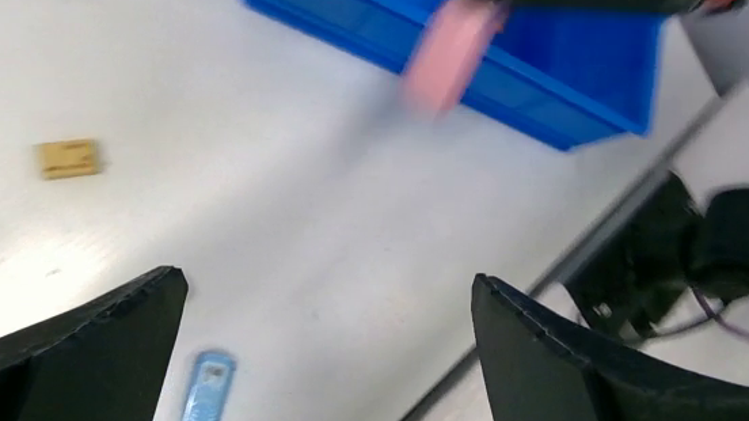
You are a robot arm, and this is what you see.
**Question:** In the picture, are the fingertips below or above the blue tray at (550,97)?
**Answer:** below

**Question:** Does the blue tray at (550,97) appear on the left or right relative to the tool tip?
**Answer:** right

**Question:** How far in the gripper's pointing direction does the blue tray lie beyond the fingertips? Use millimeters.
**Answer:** 262 mm

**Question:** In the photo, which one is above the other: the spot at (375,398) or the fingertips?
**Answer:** the fingertips

